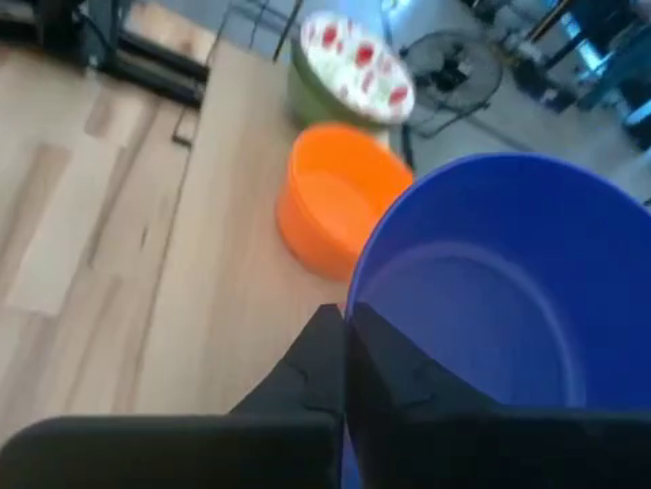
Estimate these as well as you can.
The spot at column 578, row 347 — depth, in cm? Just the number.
16.7

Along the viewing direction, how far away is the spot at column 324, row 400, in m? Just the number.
0.062

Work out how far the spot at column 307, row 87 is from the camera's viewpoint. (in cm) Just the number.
36.0

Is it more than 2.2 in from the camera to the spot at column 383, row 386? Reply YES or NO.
YES

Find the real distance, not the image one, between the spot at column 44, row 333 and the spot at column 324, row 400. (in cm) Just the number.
36.4

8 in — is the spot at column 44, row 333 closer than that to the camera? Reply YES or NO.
NO

